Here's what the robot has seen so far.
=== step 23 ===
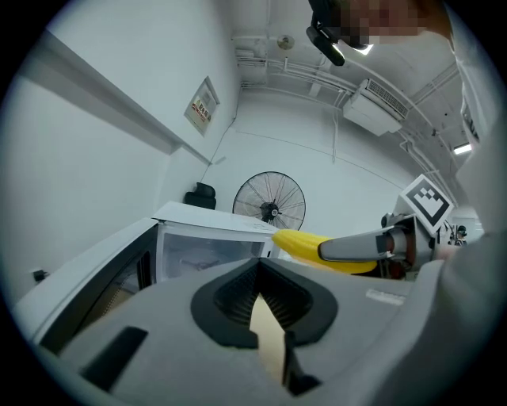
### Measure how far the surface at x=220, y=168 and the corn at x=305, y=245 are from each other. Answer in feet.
A straight line from the surface at x=220, y=168 to the corn at x=305, y=245 would be 5.9 feet long.

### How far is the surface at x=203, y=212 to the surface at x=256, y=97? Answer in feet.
Going straight from the surface at x=203, y=212 to the surface at x=256, y=97 covers 7.6 feet.

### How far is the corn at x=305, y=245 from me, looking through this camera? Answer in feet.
By my estimate, the corn at x=305, y=245 is 0.5 feet from the camera.

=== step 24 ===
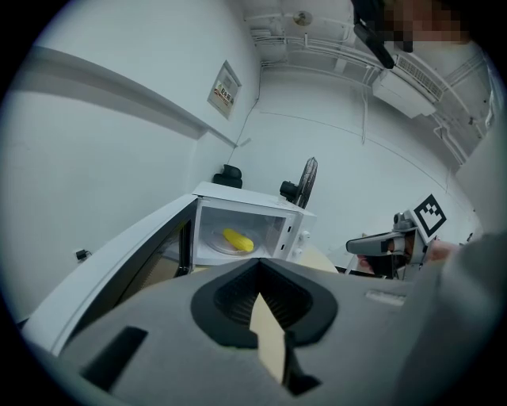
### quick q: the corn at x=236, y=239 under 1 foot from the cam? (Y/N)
N

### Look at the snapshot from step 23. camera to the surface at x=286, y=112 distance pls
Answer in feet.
The distance between the lens and the surface at x=286, y=112 is 5.7 feet.

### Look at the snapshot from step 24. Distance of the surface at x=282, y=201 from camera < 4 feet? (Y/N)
Y

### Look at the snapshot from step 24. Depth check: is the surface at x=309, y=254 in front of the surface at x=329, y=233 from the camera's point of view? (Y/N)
Y

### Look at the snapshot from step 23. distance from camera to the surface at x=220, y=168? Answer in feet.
The surface at x=220, y=168 sits 5.7 feet from the camera.

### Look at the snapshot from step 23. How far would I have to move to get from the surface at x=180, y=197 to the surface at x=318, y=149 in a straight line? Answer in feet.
distance from the surface at x=180, y=197 to the surface at x=318, y=149 is roughly 6.8 feet

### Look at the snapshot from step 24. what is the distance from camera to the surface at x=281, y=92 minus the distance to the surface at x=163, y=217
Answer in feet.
Subtracting the depth of the surface at x=163, y=217 from that of the surface at x=281, y=92 gives 4.5 feet.

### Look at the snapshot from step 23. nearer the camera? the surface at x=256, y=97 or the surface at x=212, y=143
Of the surface at x=212, y=143 and the surface at x=256, y=97, the one nearer the lens is the surface at x=212, y=143.

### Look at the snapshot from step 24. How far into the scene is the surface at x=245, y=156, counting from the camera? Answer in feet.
From the lens, the surface at x=245, y=156 is about 5.8 feet away.

